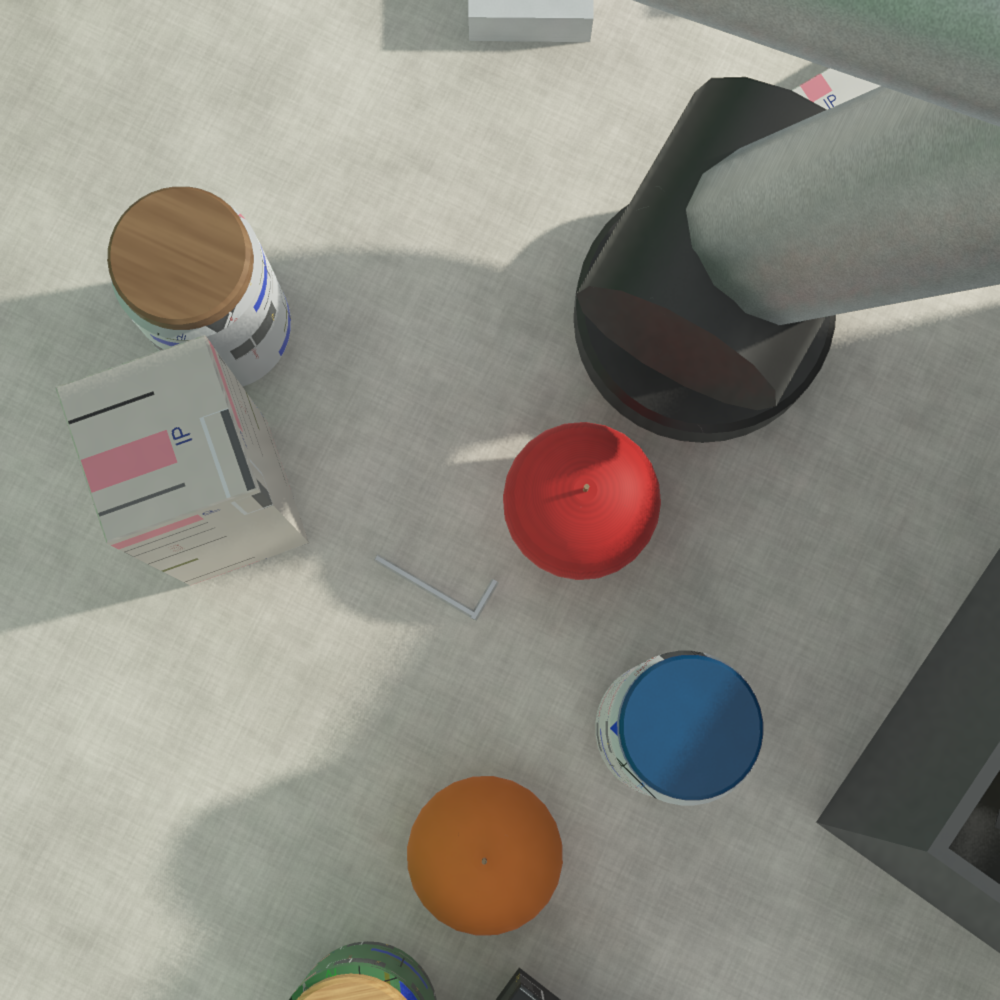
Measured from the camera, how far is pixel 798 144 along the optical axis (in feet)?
2.020

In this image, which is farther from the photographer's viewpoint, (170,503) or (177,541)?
(177,541)

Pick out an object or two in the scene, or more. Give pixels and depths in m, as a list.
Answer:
- jar (680,728): 0.717 m

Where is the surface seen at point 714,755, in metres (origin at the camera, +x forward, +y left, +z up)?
(0.716, -0.096, -0.115)

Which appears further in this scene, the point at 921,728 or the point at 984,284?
the point at 921,728

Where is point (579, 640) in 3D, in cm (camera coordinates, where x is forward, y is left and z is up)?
(85.7, -4.3, -7.6)

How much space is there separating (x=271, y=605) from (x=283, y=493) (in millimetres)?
81

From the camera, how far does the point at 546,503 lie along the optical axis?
2.611ft

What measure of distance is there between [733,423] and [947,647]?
160mm

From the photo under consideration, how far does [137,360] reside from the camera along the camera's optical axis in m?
0.685

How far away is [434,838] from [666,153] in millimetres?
346

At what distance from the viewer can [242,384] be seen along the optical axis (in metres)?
0.867

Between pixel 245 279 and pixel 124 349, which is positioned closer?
pixel 245 279

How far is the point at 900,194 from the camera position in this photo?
53.6 cm

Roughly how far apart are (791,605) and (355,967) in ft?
0.987

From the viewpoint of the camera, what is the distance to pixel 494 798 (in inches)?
30.87

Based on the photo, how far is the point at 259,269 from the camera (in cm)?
76.7

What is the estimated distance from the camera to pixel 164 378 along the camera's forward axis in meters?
0.684
